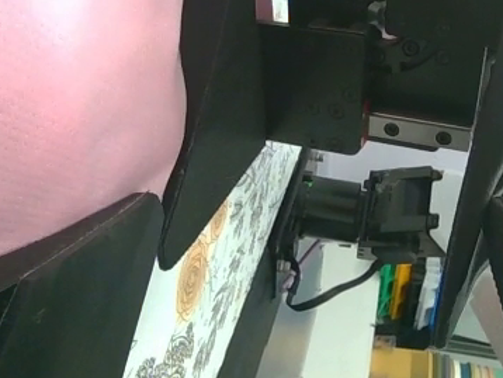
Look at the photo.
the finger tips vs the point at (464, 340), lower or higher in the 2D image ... higher
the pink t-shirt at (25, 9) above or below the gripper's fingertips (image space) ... above
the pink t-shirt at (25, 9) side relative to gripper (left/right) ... left
